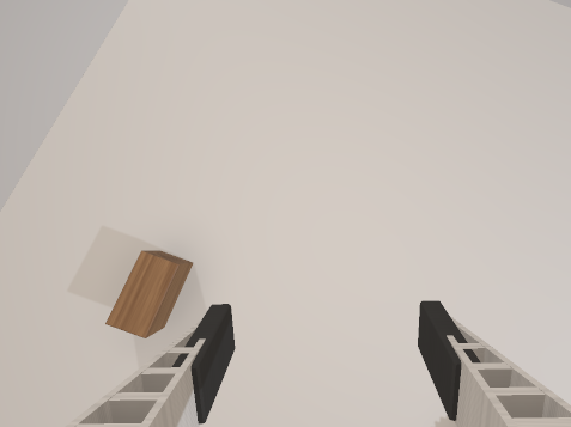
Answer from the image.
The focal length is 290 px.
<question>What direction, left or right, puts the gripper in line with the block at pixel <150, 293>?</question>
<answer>Left.</answer>
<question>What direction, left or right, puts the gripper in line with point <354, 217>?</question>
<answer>Right.</answer>
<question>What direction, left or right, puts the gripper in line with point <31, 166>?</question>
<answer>Left.</answer>
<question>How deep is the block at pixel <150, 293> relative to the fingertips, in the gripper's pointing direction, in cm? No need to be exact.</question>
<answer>11 cm.</answer>
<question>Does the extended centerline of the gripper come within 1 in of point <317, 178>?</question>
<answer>Yes.</answer>
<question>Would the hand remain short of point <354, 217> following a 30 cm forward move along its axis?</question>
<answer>No.</answer>
